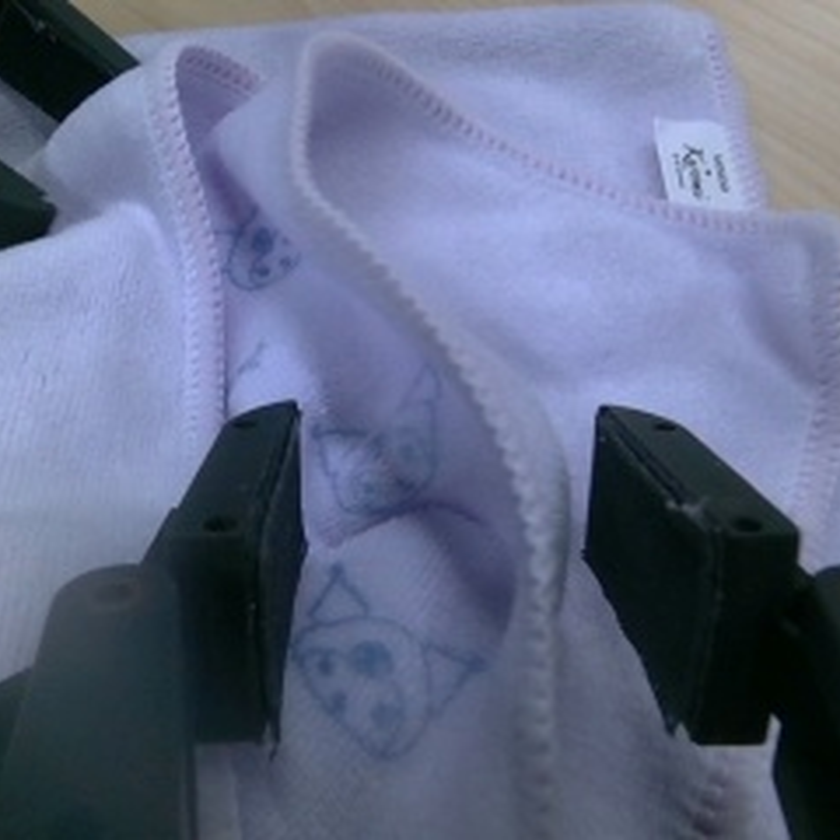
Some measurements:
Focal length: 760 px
1. Before I do anything, I need to know how wide the small white label at (698, 166) is. Reply in plain English.
That'd be about 0.017 meters.
2. i need the depth for the small white label at (698, 166)
Reply in plain English.
Estimated at 0.173 meters.
